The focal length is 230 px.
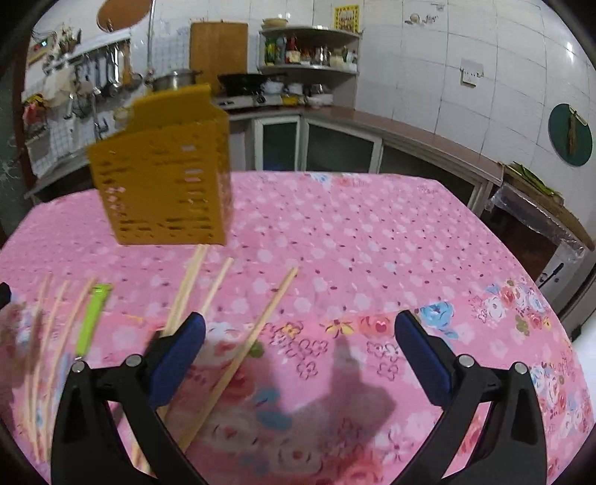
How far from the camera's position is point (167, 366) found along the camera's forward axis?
66 mm

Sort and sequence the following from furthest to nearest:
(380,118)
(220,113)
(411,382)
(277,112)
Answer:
1. (380,118)
2. (277,112)
3. (220,113)
4. (411,382)

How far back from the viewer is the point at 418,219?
310mm

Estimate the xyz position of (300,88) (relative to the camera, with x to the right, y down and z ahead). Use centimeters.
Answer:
(1.6, -122.6, 150.7)

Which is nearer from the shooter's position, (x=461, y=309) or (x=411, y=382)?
(x=411, y=382)

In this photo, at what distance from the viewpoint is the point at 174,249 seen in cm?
22.8

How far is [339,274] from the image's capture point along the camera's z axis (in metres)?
0.217

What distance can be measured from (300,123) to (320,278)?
49.80 inches

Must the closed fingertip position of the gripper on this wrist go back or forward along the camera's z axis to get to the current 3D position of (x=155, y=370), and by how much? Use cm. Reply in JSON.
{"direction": "back", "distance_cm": 7.1}

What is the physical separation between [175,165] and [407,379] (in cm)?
26.4

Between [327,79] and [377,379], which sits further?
[327,79]

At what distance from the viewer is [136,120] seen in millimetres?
200

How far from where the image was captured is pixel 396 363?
147 mm

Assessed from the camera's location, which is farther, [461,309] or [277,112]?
[277,112]

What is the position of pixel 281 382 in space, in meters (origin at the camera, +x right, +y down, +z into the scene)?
(-0.012, 0.093, 0.136)

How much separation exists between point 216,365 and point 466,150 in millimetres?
1336

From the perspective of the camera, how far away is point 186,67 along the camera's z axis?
1.032 metres

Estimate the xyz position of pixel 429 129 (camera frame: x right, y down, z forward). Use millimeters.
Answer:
(840, -742, 1167)

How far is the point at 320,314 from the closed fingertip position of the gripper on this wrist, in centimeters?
5.8

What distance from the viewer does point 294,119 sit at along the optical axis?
119.4 cm

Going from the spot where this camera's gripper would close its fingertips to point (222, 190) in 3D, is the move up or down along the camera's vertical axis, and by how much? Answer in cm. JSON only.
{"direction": "up", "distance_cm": 9.3}

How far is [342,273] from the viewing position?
0.713ft

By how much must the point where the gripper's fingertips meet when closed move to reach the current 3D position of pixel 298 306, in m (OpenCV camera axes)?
(-0.001, 0.015, 0.057)

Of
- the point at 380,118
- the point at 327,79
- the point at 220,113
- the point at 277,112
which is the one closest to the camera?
the point at 220,113

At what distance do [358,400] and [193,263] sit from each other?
7.52 inches

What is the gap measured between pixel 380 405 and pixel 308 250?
0.536 ft

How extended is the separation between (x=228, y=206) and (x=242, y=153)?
1064 millimetres
